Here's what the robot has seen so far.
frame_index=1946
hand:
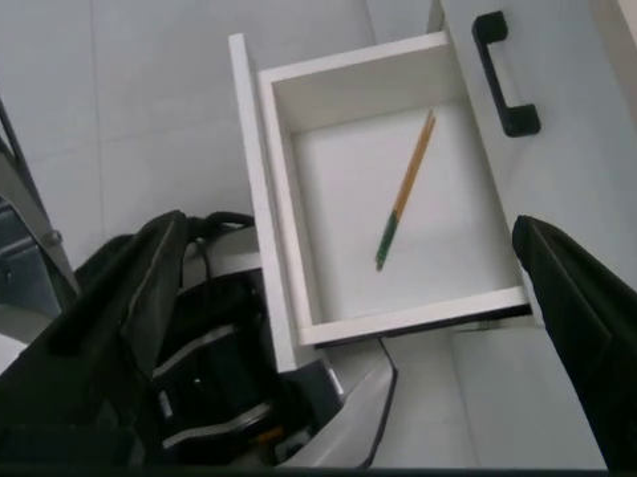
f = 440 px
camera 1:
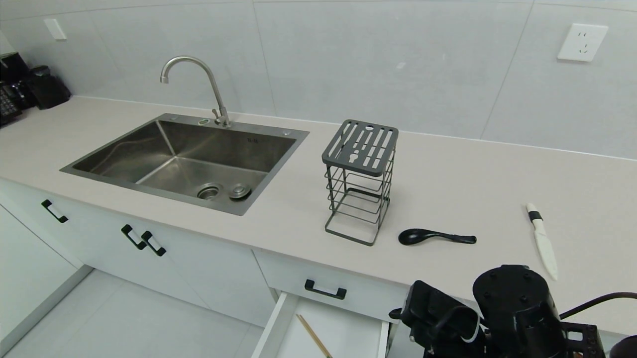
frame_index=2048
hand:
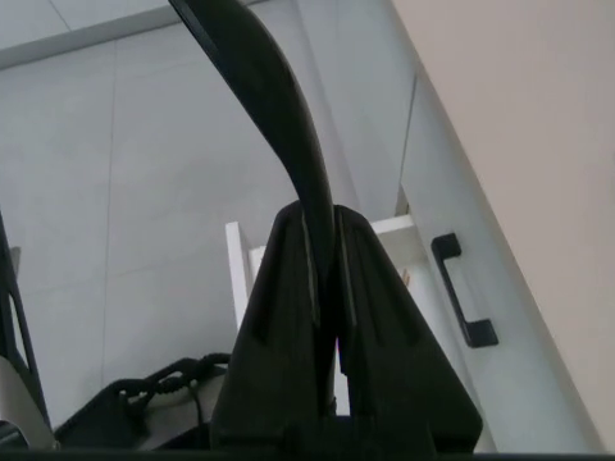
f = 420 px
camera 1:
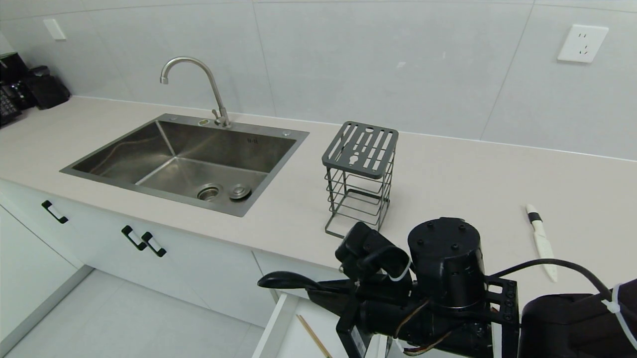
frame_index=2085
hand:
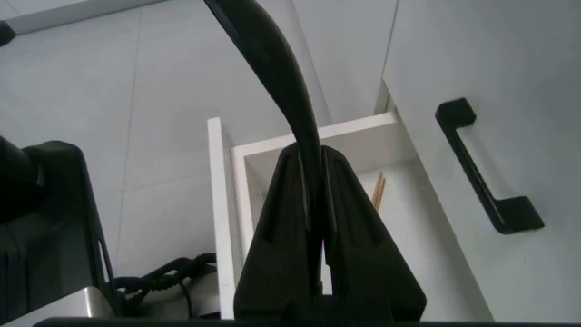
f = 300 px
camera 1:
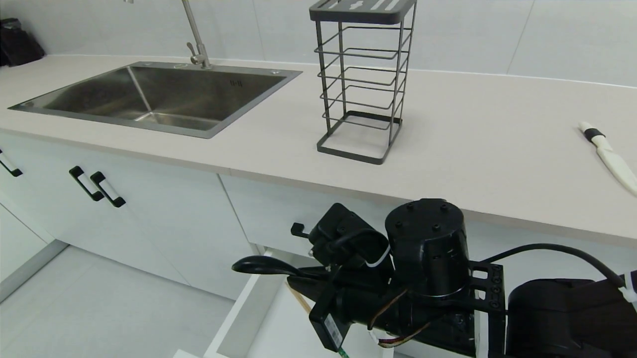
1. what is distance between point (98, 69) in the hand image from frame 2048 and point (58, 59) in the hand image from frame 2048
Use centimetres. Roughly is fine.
25
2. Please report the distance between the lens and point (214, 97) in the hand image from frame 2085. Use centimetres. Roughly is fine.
113
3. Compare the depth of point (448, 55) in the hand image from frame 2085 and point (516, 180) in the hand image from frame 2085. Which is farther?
point (448, 55) in the hand image from frame 2085
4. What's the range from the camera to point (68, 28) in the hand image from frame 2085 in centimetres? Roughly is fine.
159
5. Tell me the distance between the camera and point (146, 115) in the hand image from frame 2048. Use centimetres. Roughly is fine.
143
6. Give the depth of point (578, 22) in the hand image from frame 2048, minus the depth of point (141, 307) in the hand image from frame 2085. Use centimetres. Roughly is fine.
-30
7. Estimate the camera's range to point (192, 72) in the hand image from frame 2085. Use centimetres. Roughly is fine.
123
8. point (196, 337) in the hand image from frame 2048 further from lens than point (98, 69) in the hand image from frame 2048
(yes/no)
No
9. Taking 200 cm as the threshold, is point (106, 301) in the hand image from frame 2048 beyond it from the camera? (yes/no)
No
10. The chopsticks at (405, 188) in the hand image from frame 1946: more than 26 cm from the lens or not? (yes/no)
Yes
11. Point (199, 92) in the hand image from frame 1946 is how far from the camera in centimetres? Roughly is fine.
110
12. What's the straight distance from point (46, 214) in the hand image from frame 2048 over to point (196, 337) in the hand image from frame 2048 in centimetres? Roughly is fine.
72
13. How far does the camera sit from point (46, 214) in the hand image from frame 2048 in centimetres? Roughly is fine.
134
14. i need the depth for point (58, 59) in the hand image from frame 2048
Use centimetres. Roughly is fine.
169
